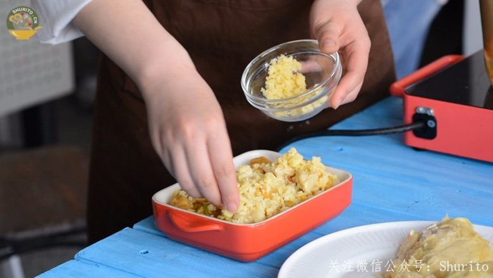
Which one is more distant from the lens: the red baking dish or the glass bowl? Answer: glass bowl
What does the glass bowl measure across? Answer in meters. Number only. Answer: 0.104
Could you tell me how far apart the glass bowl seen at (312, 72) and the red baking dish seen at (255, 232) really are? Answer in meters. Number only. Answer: 0.255
